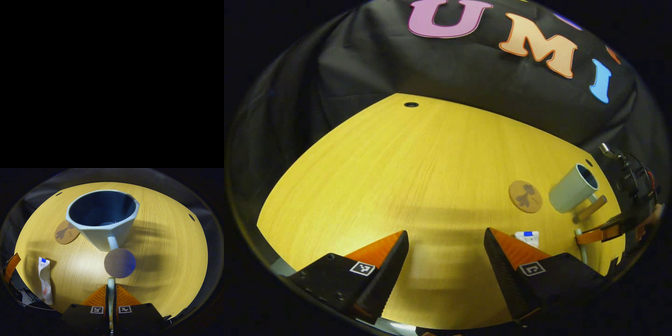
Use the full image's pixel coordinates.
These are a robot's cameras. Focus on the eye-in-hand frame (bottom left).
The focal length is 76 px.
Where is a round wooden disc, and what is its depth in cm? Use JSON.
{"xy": [120, 263], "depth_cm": 3.9}
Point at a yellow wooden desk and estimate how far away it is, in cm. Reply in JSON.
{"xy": [167, 261], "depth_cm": 12.2}
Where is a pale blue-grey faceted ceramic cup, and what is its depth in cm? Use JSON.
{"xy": [101, 217], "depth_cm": 11.1}
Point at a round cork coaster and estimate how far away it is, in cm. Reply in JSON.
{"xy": [66, 232], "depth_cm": 14.6}
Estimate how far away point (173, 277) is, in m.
0.114
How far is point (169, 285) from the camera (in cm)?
11.2
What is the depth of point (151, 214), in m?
0.144
